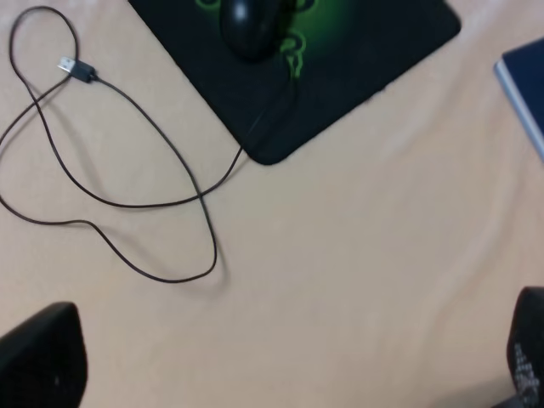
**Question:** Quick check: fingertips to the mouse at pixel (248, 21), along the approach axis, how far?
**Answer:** 373 mm

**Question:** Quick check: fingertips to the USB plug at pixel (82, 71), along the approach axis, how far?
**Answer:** 372 mm

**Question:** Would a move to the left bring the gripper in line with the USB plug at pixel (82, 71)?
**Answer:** Yes

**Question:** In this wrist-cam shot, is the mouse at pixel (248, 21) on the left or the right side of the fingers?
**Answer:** Left

